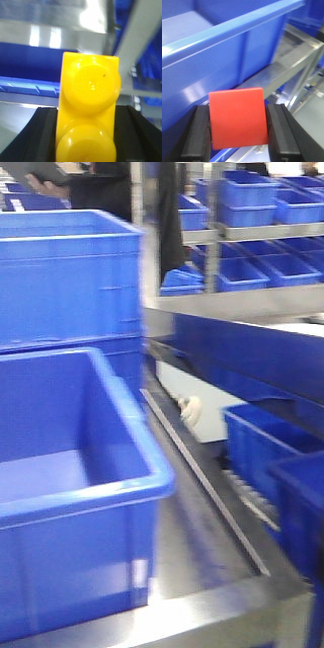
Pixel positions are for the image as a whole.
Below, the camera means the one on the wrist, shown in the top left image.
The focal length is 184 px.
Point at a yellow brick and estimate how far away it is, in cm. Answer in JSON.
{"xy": [89, 99], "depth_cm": 8.6}
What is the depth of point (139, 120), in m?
0.095
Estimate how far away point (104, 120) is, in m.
0.097
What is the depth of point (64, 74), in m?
0.093
